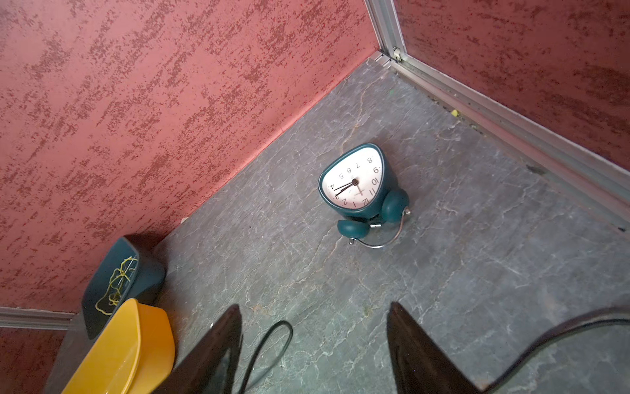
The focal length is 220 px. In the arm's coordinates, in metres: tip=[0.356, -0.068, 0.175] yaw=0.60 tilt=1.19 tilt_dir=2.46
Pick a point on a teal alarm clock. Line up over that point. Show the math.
Teal alarm clock: at (359, 189)
Going straight down, the gripper lands at: (409, 342)
Error right in the image ~ -0.006 m
Error up in the image ~ 0.133 m
Image right, in the arm's axes = (cos(yaw), sin(yaw)) = (cos(0.60), sin(0.60)) = (0.825, 0.565)
Image up, in the arm's axes = (-sin(yaw), cos(yaw)) = (-0.565, 0.825)
Move = error right * image right + error up * image up = -0.006 * (0.825, 0.565) + 0.133 * (-0.565, 0.825) = (-0.080, 0.106) m
Goal = tip + move = (0.356, -0.068) + (-0.080, 0.106) = (0.276, 0.038) m
Length of the move = sqrt((-0.080)**2 + 0.106**2) = 0.133 m
Already lined up (within 0.02 m)? 0.133 >= 0.02, so no
